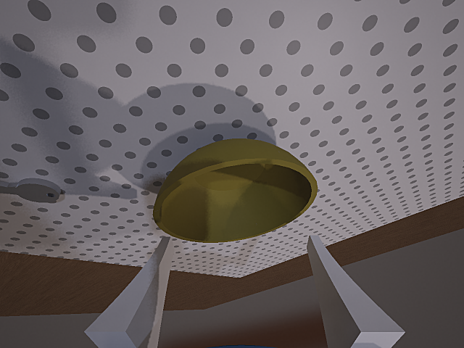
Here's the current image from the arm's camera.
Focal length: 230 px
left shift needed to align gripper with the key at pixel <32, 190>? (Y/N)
Y
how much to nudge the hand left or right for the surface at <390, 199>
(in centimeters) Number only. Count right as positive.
14.5
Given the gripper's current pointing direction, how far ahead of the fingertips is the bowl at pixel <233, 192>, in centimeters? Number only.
2.9
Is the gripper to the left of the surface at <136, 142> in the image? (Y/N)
N
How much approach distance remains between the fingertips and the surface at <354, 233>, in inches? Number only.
4.2
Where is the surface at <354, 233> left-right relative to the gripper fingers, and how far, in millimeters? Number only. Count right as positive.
147
